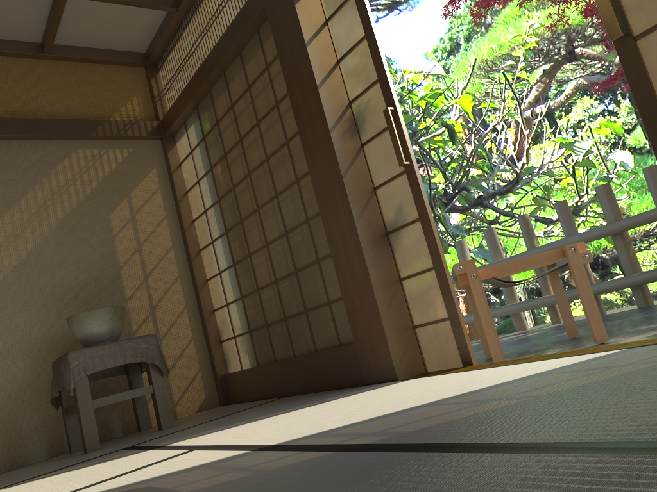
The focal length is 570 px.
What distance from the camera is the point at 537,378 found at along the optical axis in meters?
1.69

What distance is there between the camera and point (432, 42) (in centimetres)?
898

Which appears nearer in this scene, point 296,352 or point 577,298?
point 296,352

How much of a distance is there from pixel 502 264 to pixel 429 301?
590 mm

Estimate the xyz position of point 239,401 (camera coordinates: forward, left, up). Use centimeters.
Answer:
(422, 66, -116)

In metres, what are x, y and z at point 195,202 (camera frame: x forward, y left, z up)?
(4.56, 1.07, 0.35)

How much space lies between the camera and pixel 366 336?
2890 mm

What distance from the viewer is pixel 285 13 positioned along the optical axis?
314 cm

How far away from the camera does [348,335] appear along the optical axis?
316 cm

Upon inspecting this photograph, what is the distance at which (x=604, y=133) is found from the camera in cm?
772

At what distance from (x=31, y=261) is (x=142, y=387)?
127 cm

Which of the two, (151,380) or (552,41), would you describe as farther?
(552,41)

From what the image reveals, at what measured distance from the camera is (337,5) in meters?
3.09

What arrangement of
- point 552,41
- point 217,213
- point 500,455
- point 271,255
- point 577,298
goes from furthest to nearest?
1. point 552,41
2. point 577,298
3. point 217,213
4. point 271,255
5. point 500,455

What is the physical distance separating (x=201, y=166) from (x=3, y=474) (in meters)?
2.41

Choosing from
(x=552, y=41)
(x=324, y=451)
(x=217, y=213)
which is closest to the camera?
(x=324, y=451)

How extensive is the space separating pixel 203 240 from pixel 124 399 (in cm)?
149

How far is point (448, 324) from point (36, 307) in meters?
2.81

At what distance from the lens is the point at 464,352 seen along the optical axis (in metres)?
2.63

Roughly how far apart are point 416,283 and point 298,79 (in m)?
1.28

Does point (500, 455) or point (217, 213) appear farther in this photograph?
point (217, 213)

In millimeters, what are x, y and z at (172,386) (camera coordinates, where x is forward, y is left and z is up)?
(4228, 1161, -1047)

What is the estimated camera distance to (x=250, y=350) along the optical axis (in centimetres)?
409
